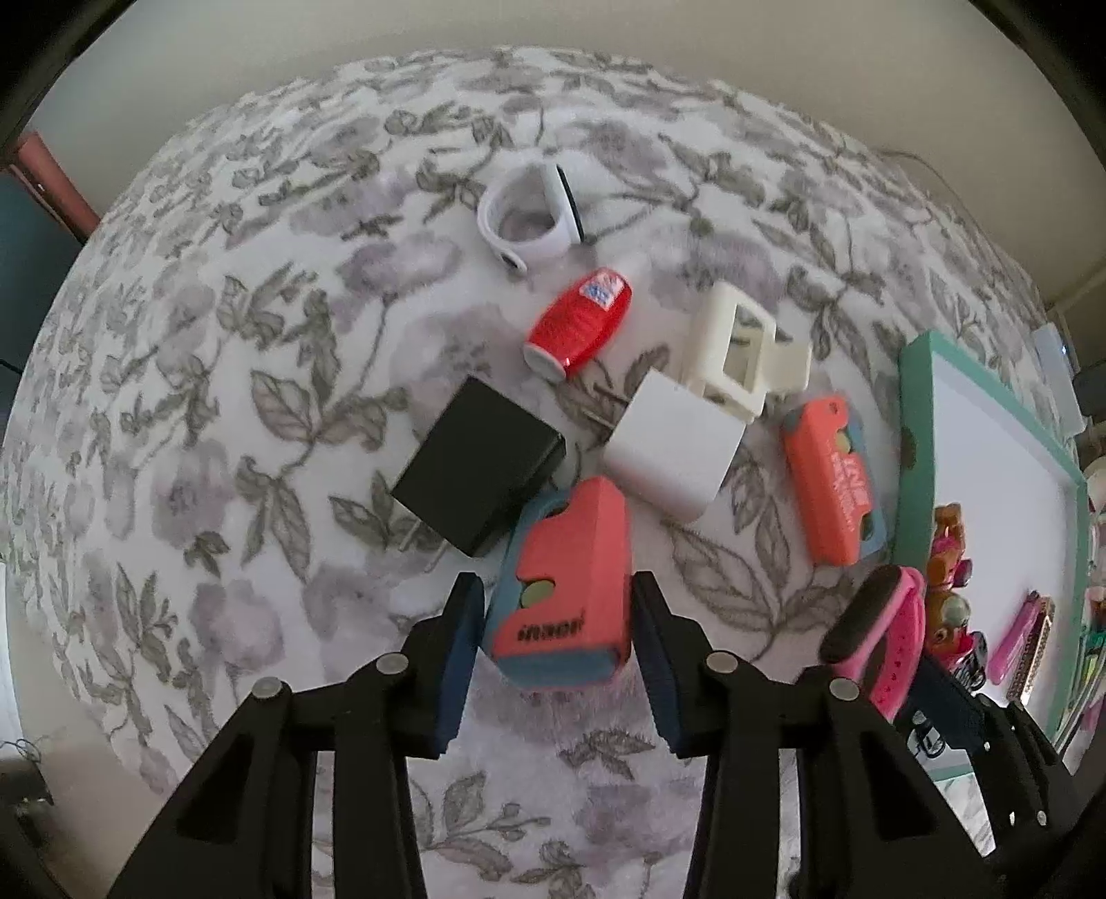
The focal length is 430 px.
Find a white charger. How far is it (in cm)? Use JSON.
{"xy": [674, 450], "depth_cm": 14.1}
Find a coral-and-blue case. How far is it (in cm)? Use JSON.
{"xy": [564, 588], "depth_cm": 10.6}
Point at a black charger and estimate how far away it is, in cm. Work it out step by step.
Position in the image: (480, 463)
Opposite edges: (436, 533), (522, 407)
Size in the image = sqrt((522 - 436)^2 + (533 - 407)^2) = 153 px
Real size: about 5.1 cm
Depth = focal length * real size / size in the image = 430 * 5.1 / 153 = 14.3 cm
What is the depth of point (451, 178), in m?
0.201
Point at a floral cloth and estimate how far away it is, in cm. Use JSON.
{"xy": [207, 414], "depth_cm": 17.4}
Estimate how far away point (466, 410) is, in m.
0.143
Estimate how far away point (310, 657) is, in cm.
14.9
